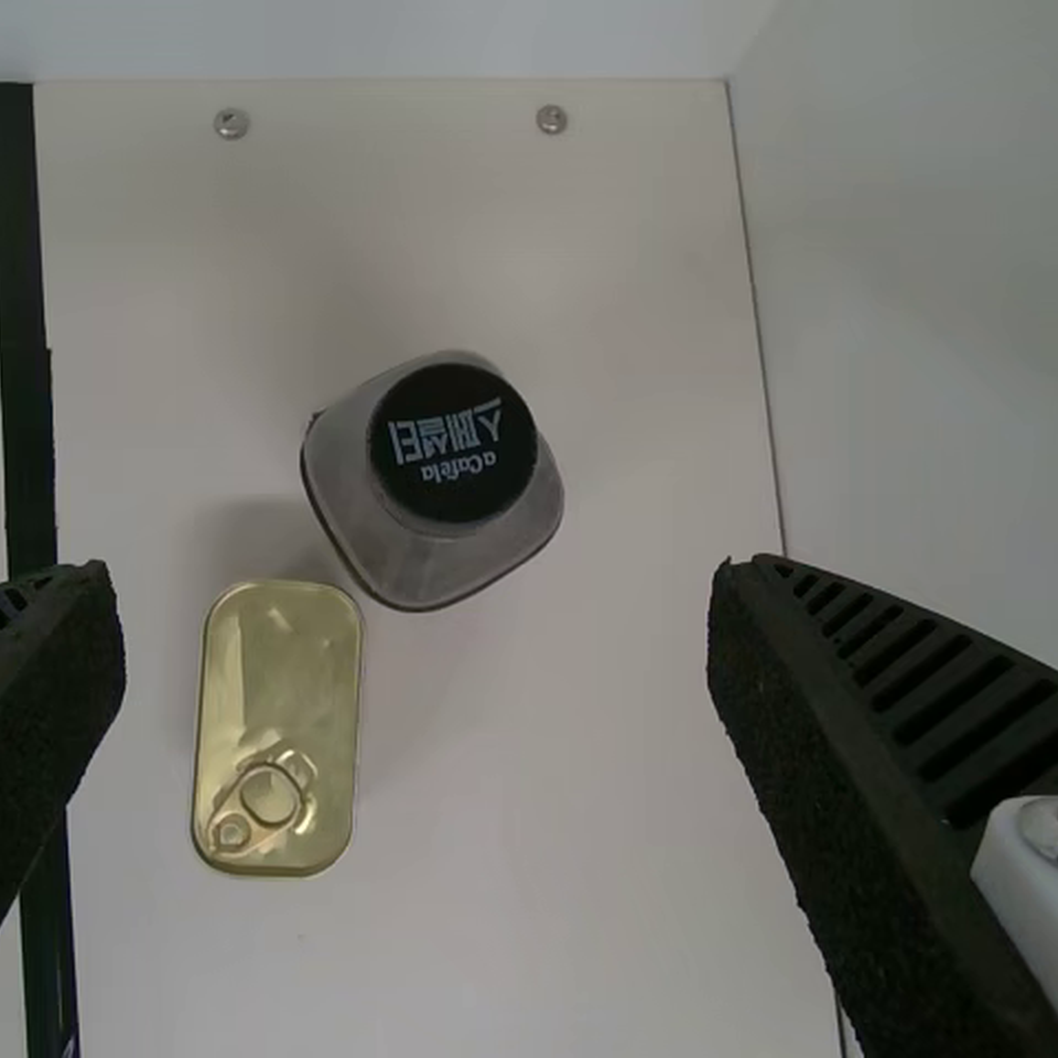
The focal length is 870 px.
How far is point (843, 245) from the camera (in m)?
0.324
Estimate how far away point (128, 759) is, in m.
0.334
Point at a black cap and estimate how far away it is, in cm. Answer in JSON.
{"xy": [455, 441], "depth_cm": 19.7}
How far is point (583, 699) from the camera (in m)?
0.361
